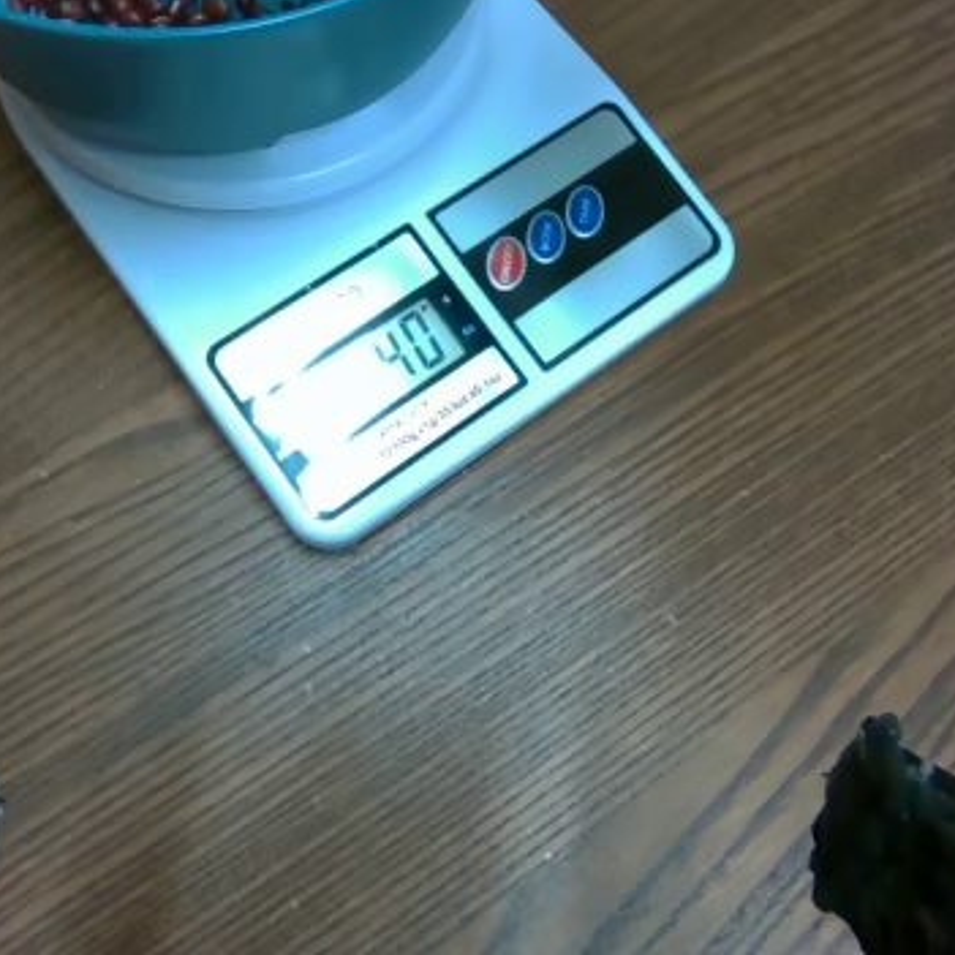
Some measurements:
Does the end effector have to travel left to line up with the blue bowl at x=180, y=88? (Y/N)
Y.
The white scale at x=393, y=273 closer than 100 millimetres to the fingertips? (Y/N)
N.
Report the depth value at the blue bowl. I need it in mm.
183 millimetres.
